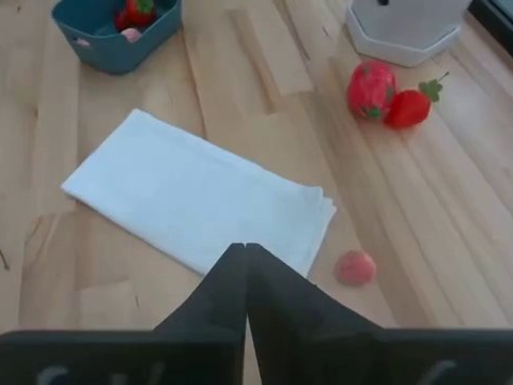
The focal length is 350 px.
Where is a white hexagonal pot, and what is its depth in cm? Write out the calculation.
Pixel: (406, 27)
Endpoints: (350, 33), (457, 33)
Apparent size = 457 − 350 = 107 px
Real size ≈ 12.2 cm
Distance = focal length × real size ÷ apparent size = 350 × 12.2 ÷ 107 = 39.9 cm
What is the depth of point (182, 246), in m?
0.30
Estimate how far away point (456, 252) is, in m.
0.30
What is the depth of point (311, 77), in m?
0.41
